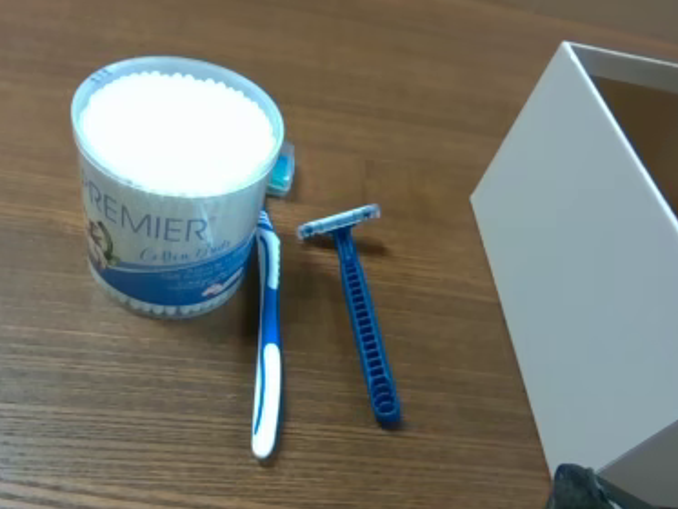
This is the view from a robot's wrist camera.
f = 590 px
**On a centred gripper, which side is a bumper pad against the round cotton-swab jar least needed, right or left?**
right

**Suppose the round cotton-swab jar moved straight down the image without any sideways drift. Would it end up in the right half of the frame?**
no

